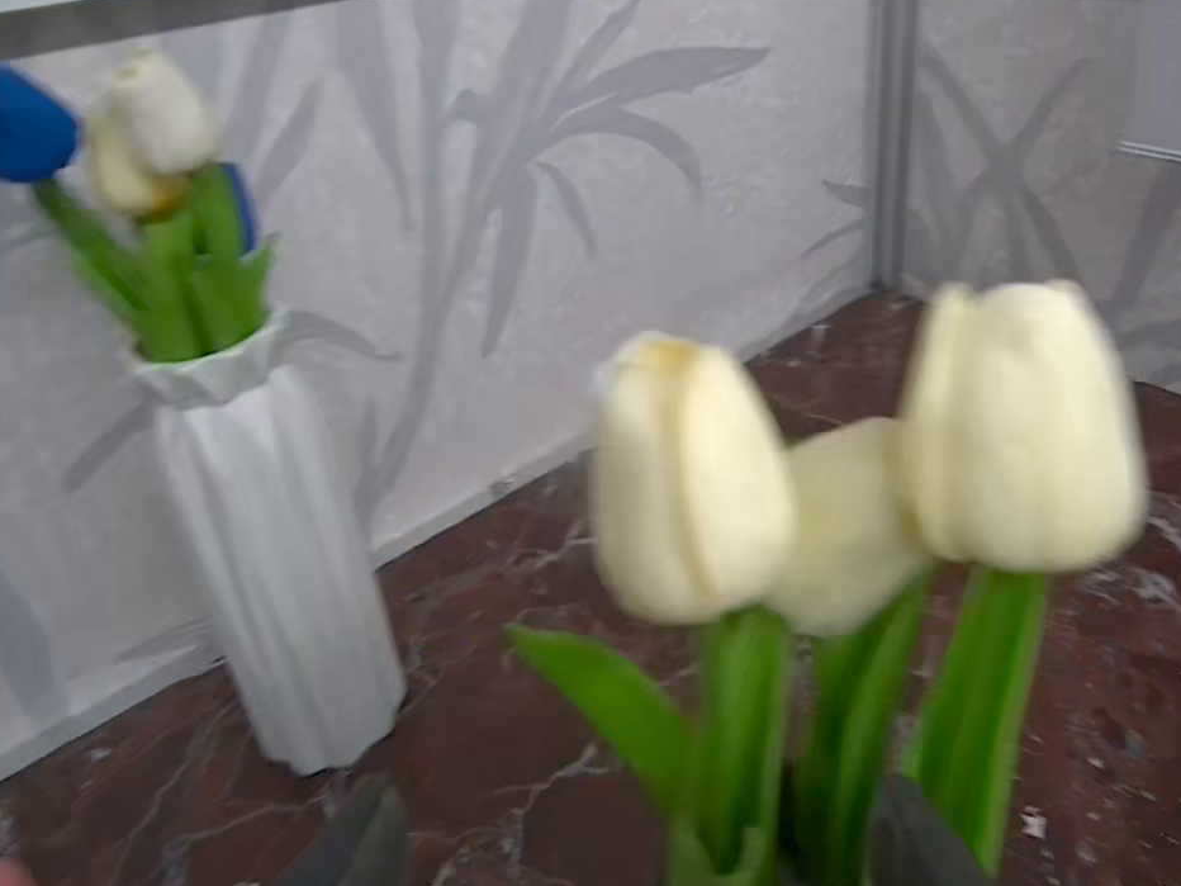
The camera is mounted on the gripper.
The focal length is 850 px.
Query: Suppose the white vase gets flicked horizontally so it crosses the whole picture before leaving. Does it go left or right?
Result: right
Query: To put the white vase dead centre, is aiming the camera a bit more to the left the correct fix?
Result: yes
